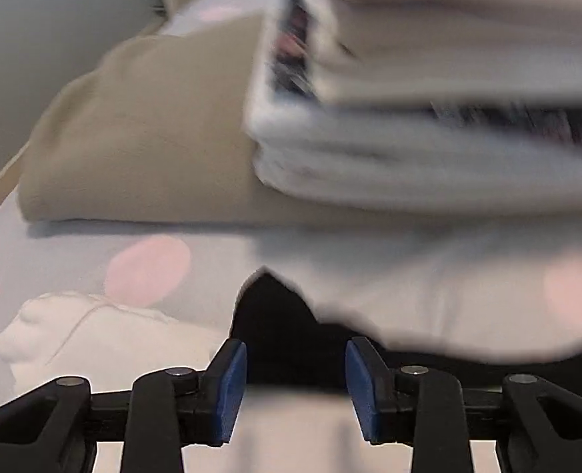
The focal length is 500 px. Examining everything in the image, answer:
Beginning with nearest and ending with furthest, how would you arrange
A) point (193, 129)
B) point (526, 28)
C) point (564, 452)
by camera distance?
point (564, 452) → point (526, 28) → point (193, 129)

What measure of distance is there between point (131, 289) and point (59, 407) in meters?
0.28

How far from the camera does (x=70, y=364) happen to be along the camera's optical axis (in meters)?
0.23

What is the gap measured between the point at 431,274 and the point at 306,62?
0.519 feet

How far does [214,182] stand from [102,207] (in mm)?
102

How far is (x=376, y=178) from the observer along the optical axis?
0.988 ft

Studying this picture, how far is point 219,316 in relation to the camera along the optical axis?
32.2 centimetres

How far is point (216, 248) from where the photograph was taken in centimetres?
36.5

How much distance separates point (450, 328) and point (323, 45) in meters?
0.18

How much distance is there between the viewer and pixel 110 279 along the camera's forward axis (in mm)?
360

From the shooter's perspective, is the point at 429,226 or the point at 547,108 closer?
the point at 547,108

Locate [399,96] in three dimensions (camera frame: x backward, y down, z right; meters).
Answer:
(-0.249, -0.073, 0.057)

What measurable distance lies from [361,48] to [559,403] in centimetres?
19.3

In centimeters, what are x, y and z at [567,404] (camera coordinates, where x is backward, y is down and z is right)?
(-8.1, 3.2, 5.3)

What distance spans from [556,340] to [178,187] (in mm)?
280

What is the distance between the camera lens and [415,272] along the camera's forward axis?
0.32 metres

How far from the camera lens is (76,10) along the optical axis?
138.1cm

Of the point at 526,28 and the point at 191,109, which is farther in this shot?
the point at 191,109

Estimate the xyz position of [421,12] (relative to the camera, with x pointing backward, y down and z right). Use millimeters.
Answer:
(-214, -107, 62)

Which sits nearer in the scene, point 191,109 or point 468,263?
point 468,263

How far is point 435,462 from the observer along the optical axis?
0.223ft

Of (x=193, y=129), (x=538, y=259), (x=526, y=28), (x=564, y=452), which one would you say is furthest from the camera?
(x=193, y=129)

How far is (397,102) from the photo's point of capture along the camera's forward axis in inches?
10.02
